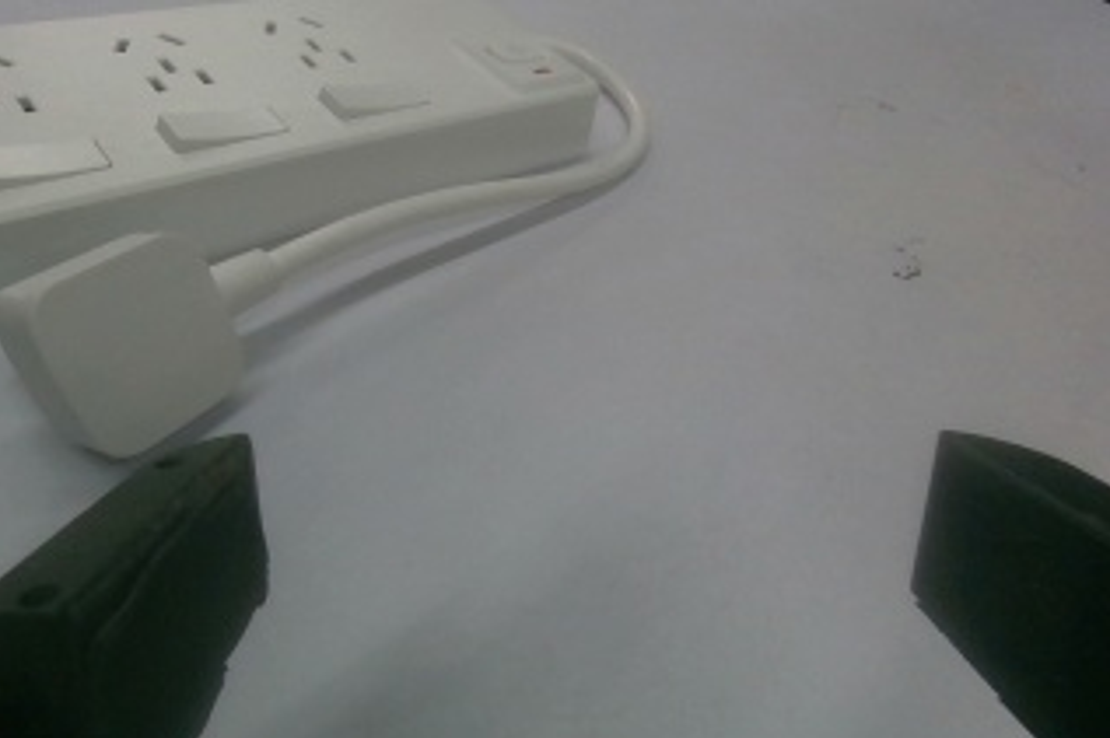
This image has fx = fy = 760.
Query: Which is more close to camera, the white power strip located at 218,124 or the plug located at 113,330?
Result: The plug.
Query: Determine whether the plug located at 113,330 is narrower than 0.78 in.
Result: Nope.
